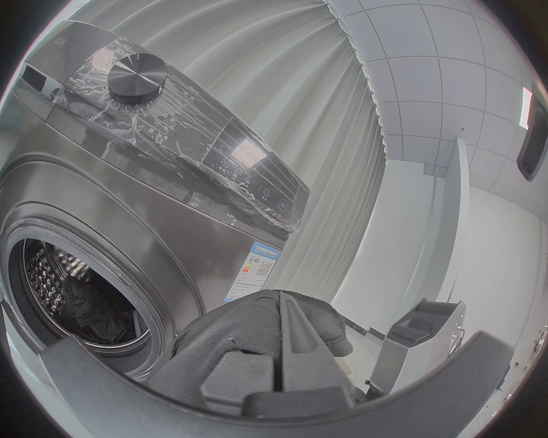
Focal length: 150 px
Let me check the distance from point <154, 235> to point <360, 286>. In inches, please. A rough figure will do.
Somewhere around 100 inches.
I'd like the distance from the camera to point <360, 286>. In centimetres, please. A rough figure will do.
Close to 196 centimetres.
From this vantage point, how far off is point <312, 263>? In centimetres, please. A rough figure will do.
I'd say 125 centimetres.
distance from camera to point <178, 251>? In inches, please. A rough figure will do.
About 6 inches from the camera.
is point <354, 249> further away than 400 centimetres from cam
no
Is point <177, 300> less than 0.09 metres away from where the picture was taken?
no
